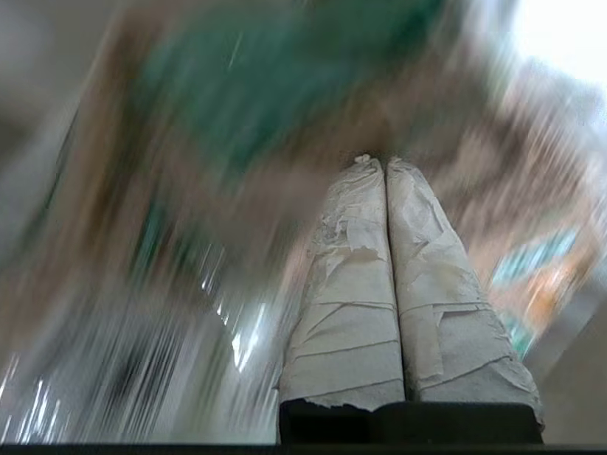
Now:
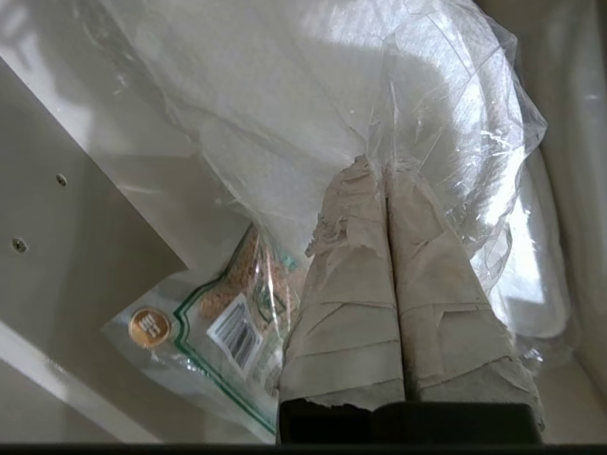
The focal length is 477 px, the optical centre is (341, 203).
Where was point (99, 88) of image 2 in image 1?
out of view
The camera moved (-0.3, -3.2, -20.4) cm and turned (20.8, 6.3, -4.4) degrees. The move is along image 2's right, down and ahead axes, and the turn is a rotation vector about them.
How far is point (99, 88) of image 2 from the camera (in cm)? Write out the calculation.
In image 1: out of view, so can't triangulate
Depth: about 28.4 cm
